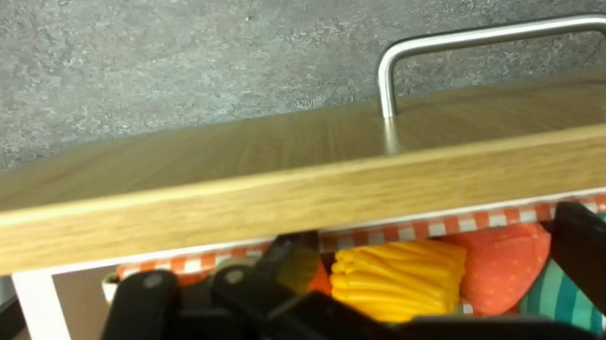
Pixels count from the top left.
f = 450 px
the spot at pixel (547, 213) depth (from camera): 15.2 cm.
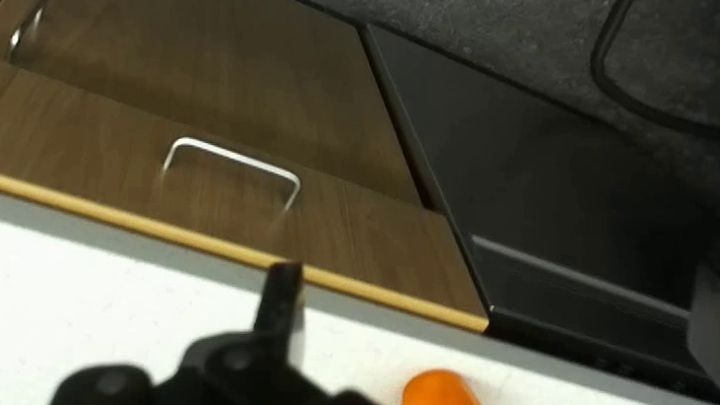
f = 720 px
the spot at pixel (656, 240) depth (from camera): 98.8 cm.
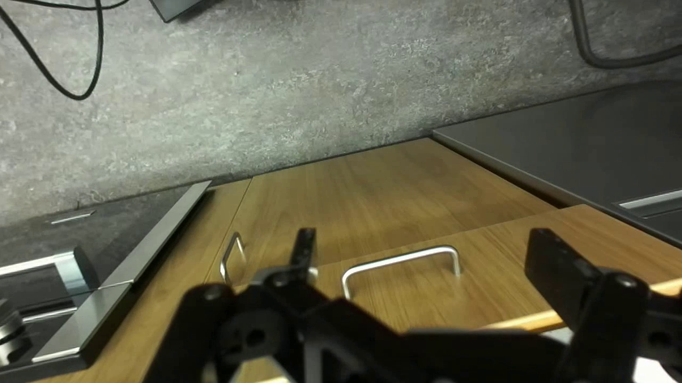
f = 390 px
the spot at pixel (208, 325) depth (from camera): 9.6 cm.
